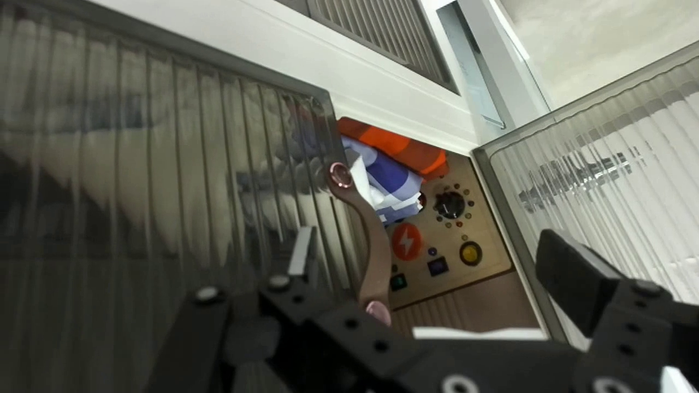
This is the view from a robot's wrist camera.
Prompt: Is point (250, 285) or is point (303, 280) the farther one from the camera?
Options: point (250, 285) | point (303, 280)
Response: point (250, 285)

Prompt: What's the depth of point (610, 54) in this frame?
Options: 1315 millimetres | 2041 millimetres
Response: 2041 millimetres

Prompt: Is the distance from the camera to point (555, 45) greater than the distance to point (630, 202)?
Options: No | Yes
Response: Yes

